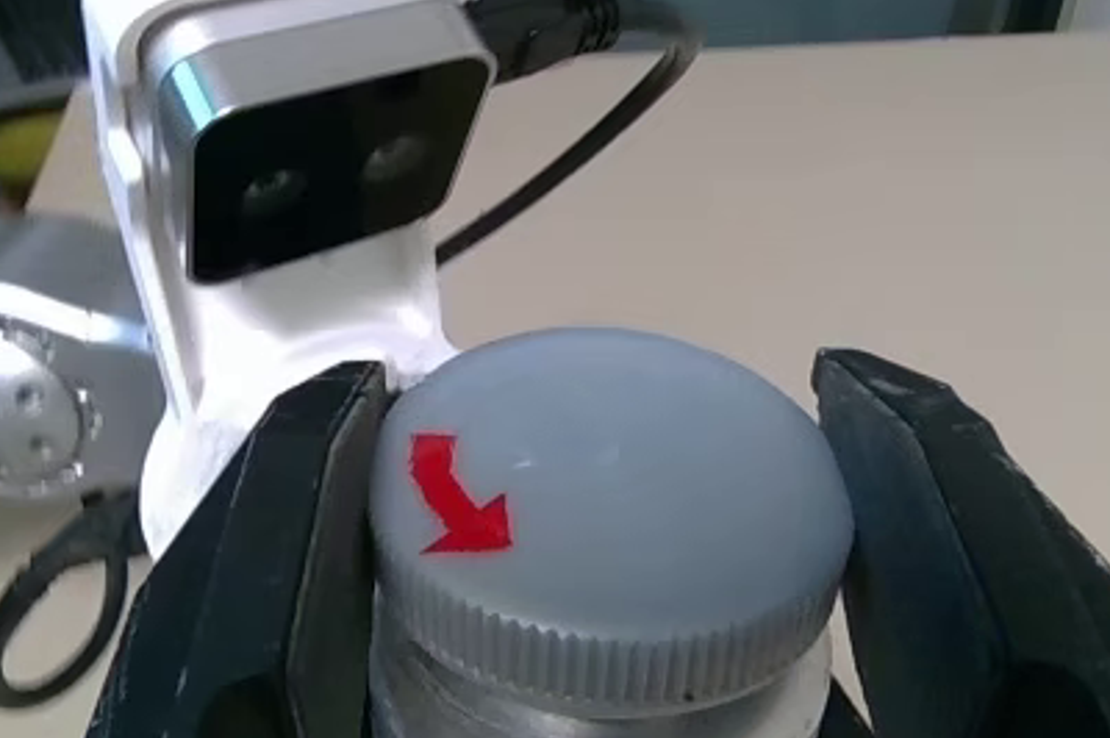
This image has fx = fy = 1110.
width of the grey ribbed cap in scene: 0.046 m
